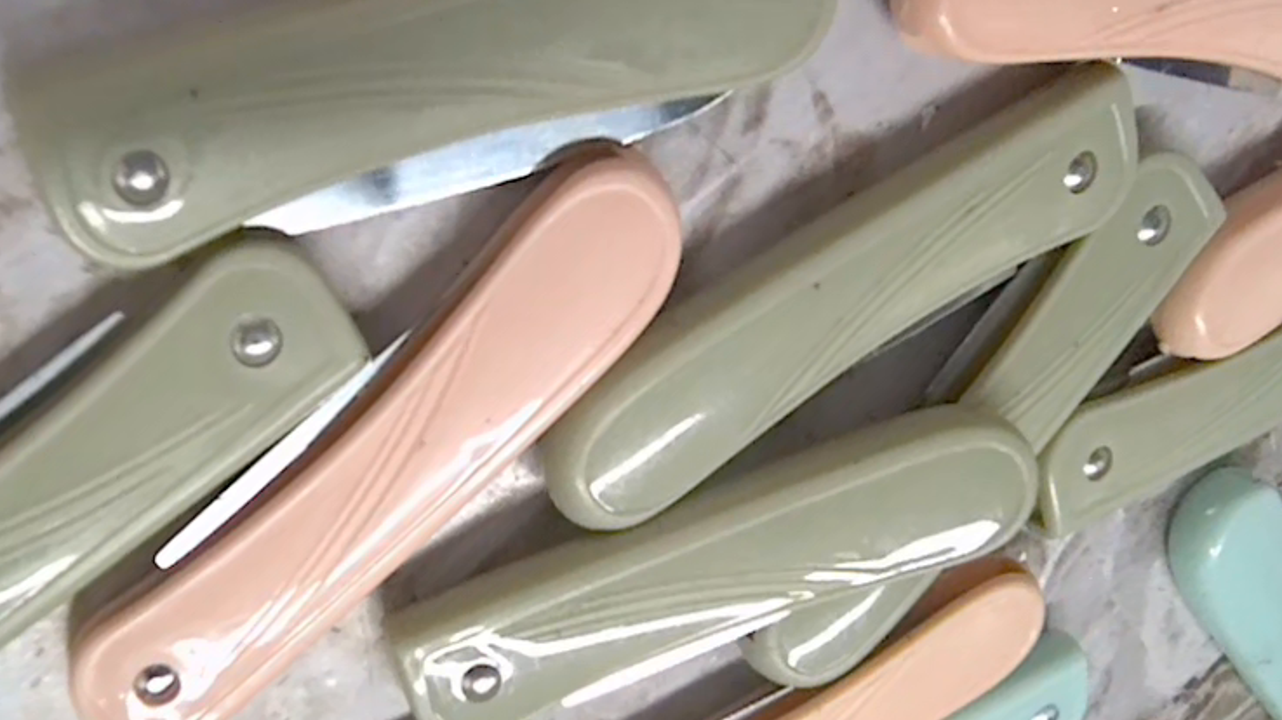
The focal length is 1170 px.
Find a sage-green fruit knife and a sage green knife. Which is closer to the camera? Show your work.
Sage-green fruit knife: pixel (56, 487), depth ~ 13.5 cm
Sage green knife: pixel (985, 204), depth ~ 16.6 cm
Comparison: 13.5 < 16.6
Closer: sage-green fruit knife
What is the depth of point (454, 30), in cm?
13.1
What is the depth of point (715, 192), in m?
0.161
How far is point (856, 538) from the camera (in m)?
0.170
